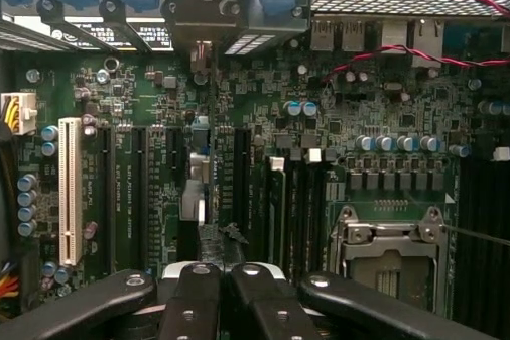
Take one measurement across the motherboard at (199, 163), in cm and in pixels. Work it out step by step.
True size ≈ 27.2 cm
Edge pixels: (19, 159), (458, 169)
Apparent size = √((458 − 19)² + (169 − 159)²) = 439 px
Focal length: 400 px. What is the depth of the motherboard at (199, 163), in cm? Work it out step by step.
Distance from the camera = focal length × true size ÷ apparent size = 400 × 27.2 ÷ 439 = 24.8 cm
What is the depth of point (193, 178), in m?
0.18
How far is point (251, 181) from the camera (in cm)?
24.3
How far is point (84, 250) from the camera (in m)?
0.24
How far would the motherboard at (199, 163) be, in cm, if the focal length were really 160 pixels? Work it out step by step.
Distance from the camera = focal length × true size ÷ apparent size = 160 × 27.2 ÷ 439 = 9.9 cm
